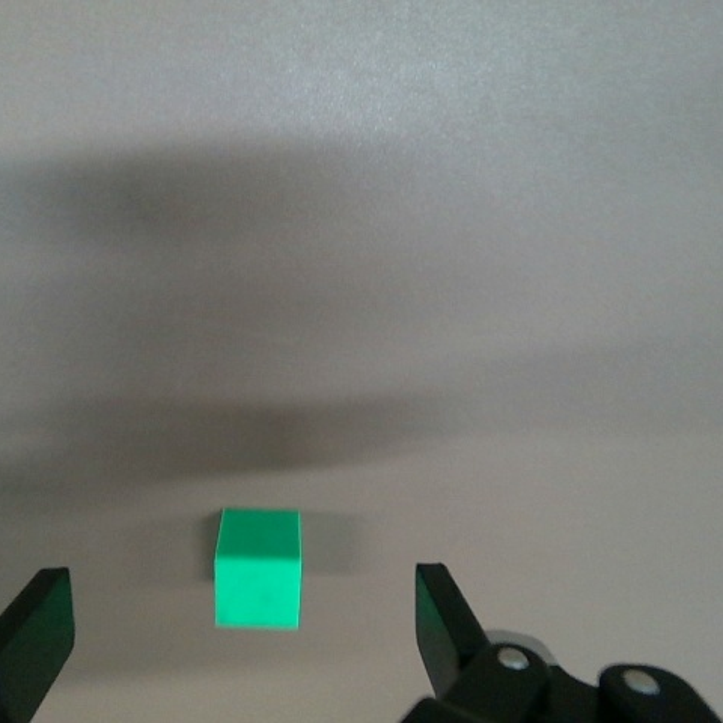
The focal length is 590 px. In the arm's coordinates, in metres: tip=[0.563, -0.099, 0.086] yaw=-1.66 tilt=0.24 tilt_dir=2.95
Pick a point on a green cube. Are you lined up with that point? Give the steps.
Green cube: at (258, 564)
Going straight down, the gripper lands at: (261, 431)
Offset right in the image ~ 0.000 m
Offset up in the image ~ -0.041 m
Image right, in the arm's axes = (cos(yaw), sin(yaw)) = (cos(-1.66), sin(-1.66)) = (-0.089, -0.996)
Image up, in the arm's axes = (-sin(yaw), cos(yaw)) = (0.996, -0.089)
Move = offset right * image right + offset up * image up = 0.000 * (-0.089, -0.996) + (-0.041) * (0.996, -0.089) = (-0.041, 0.004) m
New position = tip + move = (0.563, -0.099) + (-0.041, 0.004) = (0.522, -0.095) m
Length of the move = sqrt((-0.041)**2 + 0.004**2) = 0.041 m
Lined up (within 0.02 m)? 0.041 >= 0.02, so no
